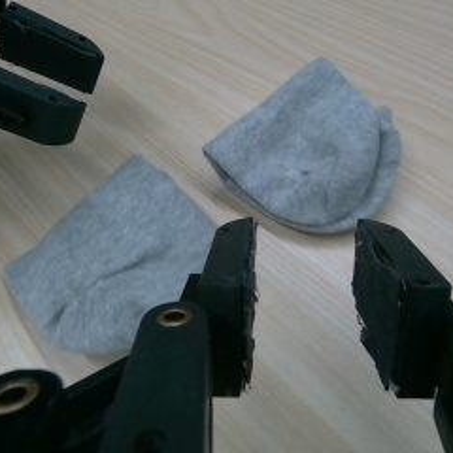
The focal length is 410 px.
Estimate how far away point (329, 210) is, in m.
0.175
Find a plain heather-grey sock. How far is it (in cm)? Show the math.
Position in the image: (110, 265)
Opposite edges: (42, 332), (184, 196)
Size in the image = sqrt((184 - 42)**2 + (332 - 196)**2) = 197 px
Physical size ~ 7.4 cm
Distance from the camera = focal length * physical size / size in the image = 410 * 7.4 / 197 = 15.4 cm
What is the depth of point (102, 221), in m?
0.179
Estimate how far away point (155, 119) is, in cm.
23.4
